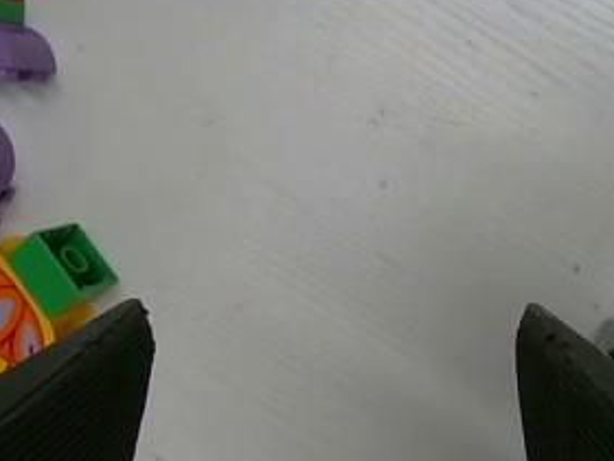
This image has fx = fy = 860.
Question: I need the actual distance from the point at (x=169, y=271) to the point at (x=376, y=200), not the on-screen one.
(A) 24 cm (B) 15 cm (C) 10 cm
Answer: C

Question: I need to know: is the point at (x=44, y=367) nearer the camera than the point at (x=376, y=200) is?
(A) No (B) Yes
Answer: B

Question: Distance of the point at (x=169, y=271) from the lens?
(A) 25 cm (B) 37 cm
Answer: B

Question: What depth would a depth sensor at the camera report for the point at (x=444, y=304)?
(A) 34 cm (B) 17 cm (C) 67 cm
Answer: A

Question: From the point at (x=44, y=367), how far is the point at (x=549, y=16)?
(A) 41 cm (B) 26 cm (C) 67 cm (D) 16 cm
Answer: B

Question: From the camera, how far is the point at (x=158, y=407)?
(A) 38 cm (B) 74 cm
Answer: A

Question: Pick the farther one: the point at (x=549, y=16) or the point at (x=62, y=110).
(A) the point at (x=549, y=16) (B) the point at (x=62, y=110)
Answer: B

